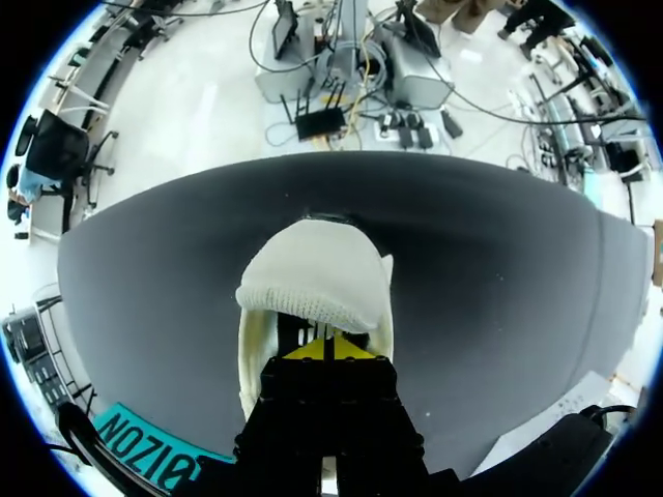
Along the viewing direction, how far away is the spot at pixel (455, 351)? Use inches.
roughly 6.7 in
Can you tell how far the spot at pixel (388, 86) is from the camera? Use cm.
roughly 69.2 cm
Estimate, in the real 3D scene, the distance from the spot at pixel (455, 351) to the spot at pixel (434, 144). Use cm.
roughly 84.2 cm
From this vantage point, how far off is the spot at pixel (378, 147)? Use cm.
roughly 77.5 cm
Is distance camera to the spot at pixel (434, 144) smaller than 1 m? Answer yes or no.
yes
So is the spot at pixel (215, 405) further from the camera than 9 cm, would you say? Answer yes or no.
yes
